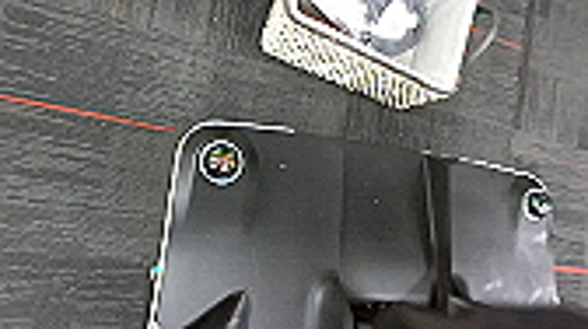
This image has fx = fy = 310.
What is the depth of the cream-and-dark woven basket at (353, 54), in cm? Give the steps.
Physical span ≈ 39.4 cm
Edges: (271, 54), (460, 54)
Span in the image = 460 - 271 = 189 px
Depth = focal length × physical span / span in the image = 310 × 39.4 / 189 = 64.6 cm
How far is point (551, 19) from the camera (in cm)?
96.1
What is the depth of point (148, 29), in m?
0.622
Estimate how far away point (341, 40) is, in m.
0.560
